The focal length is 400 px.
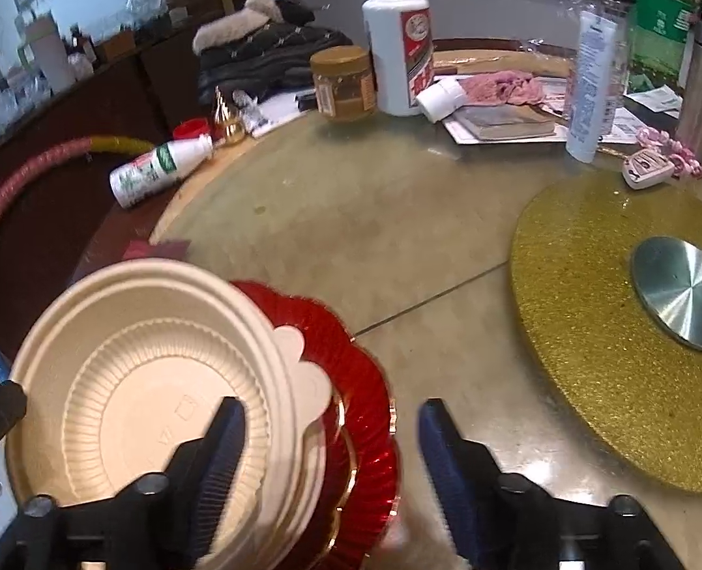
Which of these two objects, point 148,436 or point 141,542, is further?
point 148,436

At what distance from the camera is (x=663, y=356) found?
220 mm

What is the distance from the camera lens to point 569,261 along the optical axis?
0.286 m

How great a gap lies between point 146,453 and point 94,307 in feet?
0.252

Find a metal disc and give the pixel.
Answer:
[687, 290]

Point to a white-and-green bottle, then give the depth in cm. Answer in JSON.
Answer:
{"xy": [156, 167], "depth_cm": 44.9}

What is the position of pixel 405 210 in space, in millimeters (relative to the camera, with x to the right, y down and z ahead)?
(53, -72, 379)

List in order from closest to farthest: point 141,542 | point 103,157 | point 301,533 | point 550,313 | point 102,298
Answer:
point 141,542 → point 301,533 → point 102,298 → point 550,313 → point 103,157

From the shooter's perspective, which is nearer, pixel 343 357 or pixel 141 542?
pixel 141 542

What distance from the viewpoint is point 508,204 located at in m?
0.368

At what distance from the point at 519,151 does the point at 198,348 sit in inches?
16.06

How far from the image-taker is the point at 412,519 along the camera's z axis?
203 mm

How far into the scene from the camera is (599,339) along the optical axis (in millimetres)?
238

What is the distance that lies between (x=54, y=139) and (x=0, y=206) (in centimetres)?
25.6

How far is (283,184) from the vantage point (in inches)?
17.09

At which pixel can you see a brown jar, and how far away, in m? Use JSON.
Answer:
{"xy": [343, 82], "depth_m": 0.423}

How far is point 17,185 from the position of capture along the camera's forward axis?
2.497 ft

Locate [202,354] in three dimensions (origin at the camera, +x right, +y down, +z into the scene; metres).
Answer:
(-0.074, 0.035, 0.190)

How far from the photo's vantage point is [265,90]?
1.898ft

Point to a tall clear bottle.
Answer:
(621,54)

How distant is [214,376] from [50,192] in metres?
1.055

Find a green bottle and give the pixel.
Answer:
(657, 17)

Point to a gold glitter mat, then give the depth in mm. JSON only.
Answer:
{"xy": [579, 310], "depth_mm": 256}
